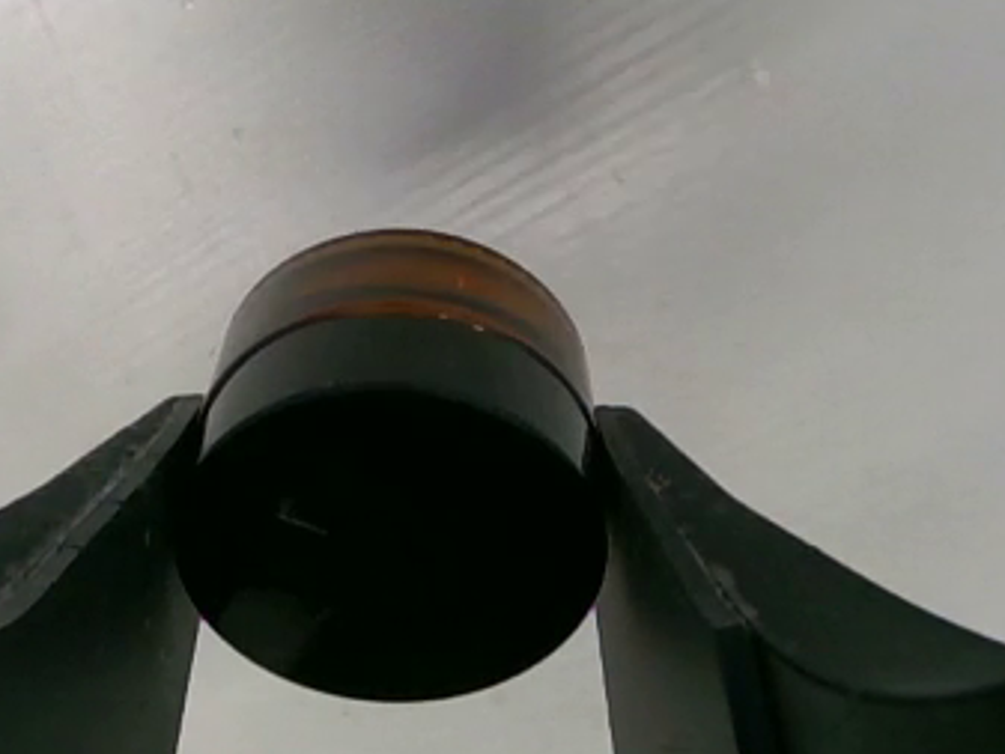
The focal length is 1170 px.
The estimated width of the black-lidded pot near (392, 570) is 1.6 in.
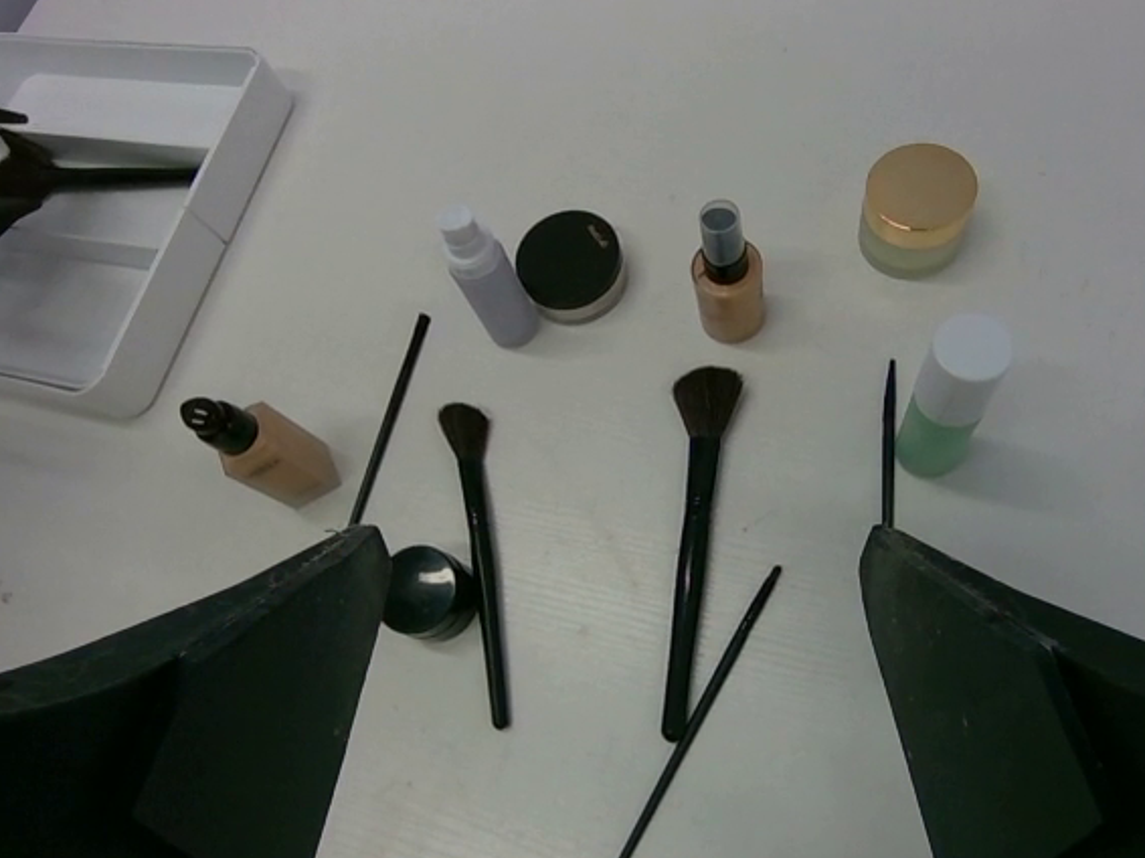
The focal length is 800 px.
The estimated width of the grey bottle near (484, 280) is 1.2 in.
